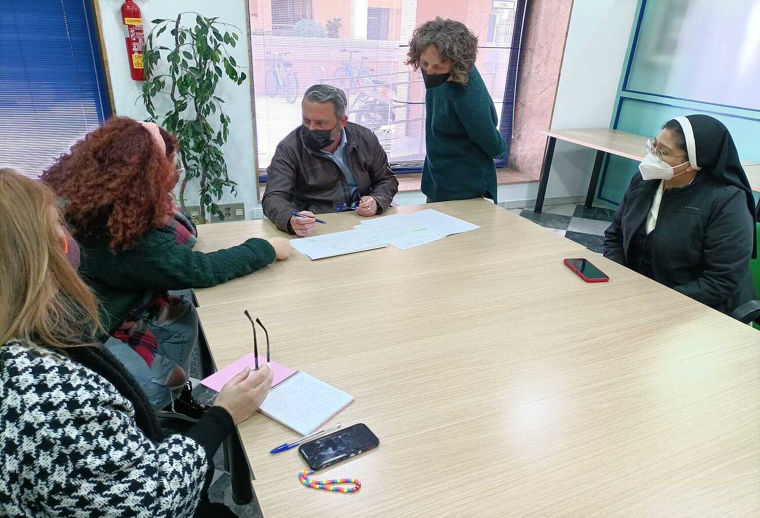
Edge to edge, how wide is the blue pen on table at 302,439 in inches? Format: JSON
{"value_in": 0.3}

I'm trying to figure out if the pink notebook cover or the black smartphone at 337,446 is closer to the camera. Which? Format: JSON
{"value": "black smartphone"}

What's the overall length of the rainbow beaded keychain in inches? Format: JSON
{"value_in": 4.2}

Okay, and how long is the blue pen on table at 302,439 in inches? Format: JSON
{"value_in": 5.3}

Out of the rainbow beaded keychain and the spiral notebook, which one is the farther away? Format: JSON
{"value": "spiral notebook"}

